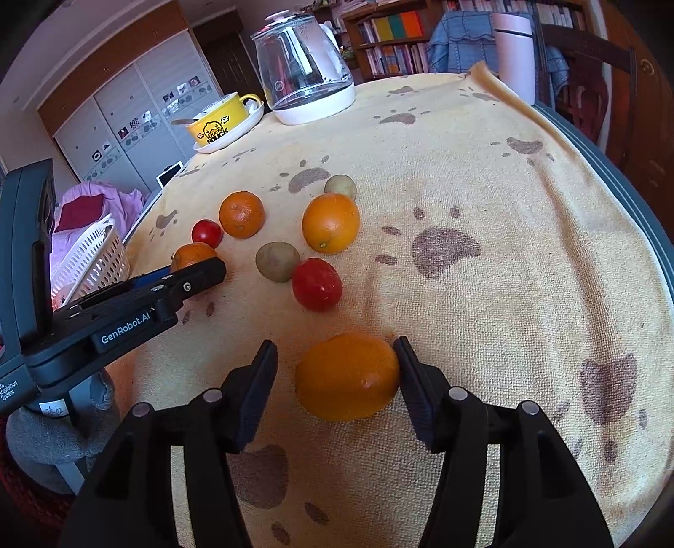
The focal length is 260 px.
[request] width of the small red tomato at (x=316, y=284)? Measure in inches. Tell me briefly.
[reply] My estimate is 1.1 inches.
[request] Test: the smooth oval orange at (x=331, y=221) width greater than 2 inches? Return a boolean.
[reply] False
